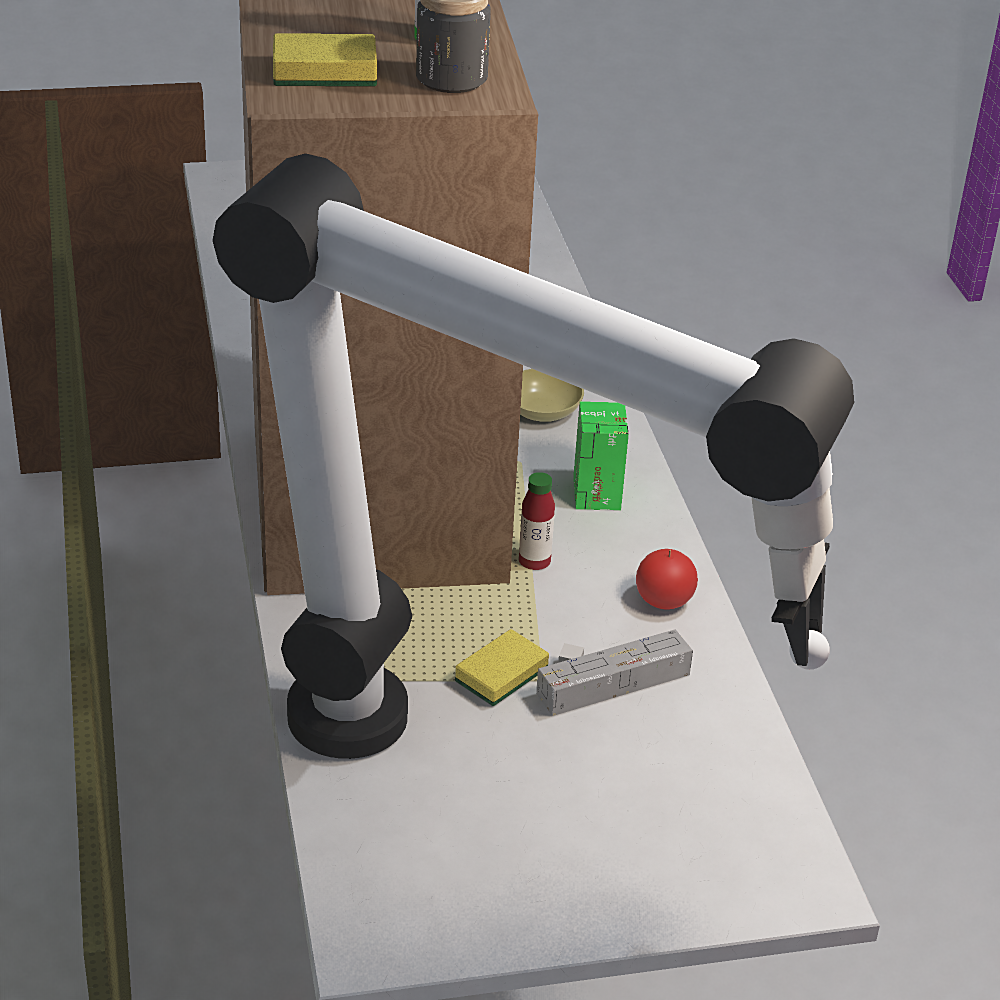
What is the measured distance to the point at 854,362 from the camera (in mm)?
4584

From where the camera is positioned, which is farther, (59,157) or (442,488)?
(59,157)

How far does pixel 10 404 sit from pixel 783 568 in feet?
9.078

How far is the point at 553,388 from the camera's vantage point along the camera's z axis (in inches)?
113.72

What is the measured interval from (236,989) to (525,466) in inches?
37.95

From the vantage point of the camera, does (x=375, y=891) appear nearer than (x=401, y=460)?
Yes

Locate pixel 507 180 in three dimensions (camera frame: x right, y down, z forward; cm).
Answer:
(0.8, -35.5, 219.0)

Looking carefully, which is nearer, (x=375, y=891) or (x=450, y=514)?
(x=375, y=891)

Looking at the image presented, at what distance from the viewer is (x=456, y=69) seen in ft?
7.083

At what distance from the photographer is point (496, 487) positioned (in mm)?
2443

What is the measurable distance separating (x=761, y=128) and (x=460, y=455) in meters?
3.391

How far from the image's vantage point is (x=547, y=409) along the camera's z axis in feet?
9.379

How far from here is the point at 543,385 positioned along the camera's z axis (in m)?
2.891

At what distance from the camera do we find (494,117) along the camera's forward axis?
2142mm

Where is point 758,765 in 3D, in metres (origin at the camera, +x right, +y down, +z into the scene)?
(0.300, 0.308, 2.292)

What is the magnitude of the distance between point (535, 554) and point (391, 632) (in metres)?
0.369

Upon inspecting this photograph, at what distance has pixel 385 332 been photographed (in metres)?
2.287
